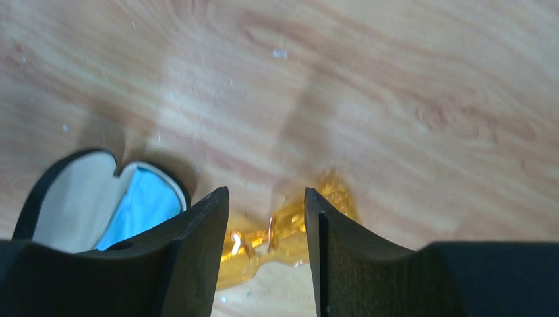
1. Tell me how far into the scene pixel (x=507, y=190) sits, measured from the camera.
20 cm
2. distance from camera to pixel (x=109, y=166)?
20 cm
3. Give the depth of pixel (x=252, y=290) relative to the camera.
25 cm
